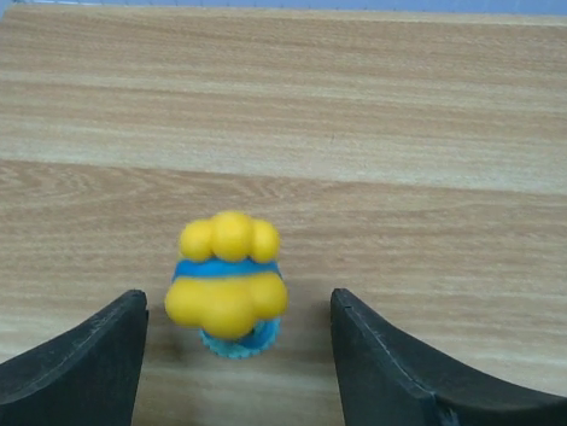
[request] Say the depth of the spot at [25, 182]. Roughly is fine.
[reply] 7 in
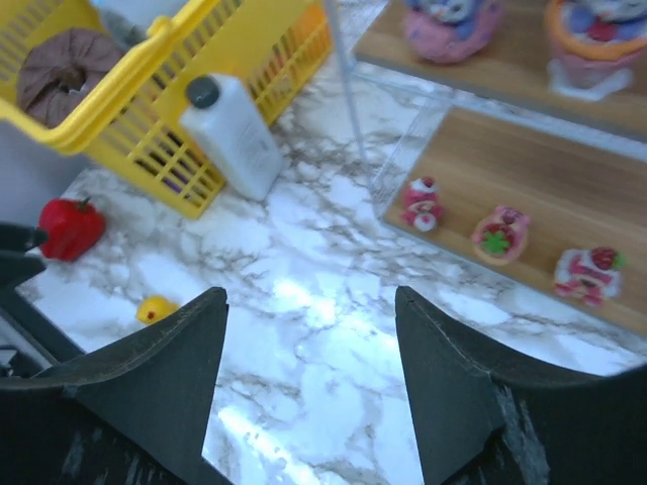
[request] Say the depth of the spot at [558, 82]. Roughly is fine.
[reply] 9 in
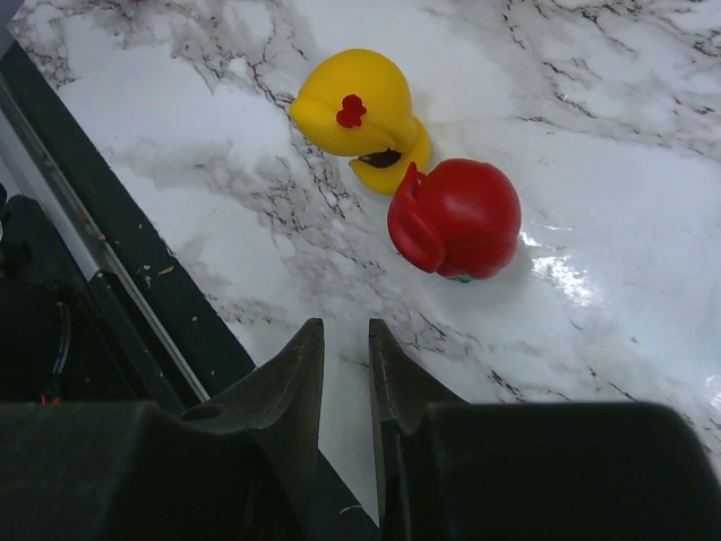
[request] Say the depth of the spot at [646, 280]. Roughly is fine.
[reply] 5 in
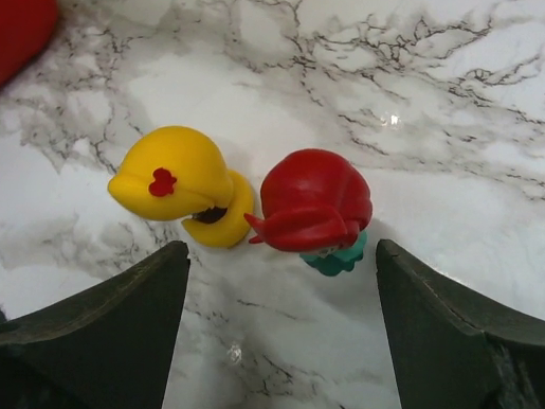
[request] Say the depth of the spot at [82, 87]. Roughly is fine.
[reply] 10 in
